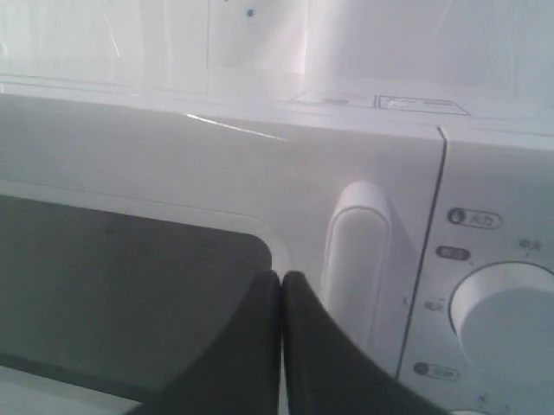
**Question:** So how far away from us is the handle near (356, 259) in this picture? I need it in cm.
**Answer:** 14.0

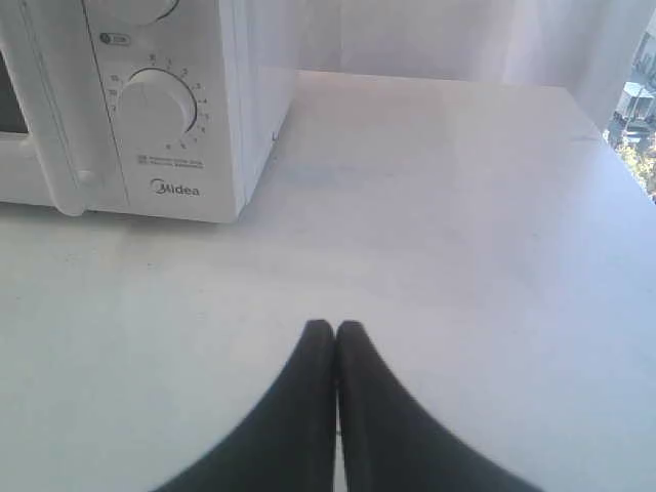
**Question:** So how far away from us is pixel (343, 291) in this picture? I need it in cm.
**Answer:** 36.3

